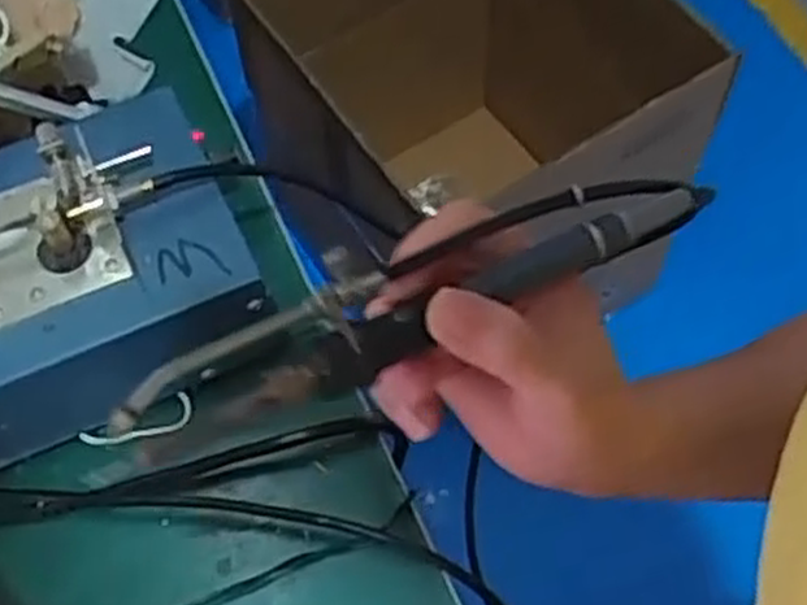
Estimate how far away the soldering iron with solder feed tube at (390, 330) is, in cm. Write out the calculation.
Endpoints: (125, 432), (660, 182)
Actual span ≈ 18.2 cm
Span in pixels = √((660 − 125)² + (432 − 182)²) = 591 px
Focal length ≈ 1000 px
Distance = focal length × actual span ÷ span in pixels = 1000 × 18.2 ÷ 591 = 30.8 cm
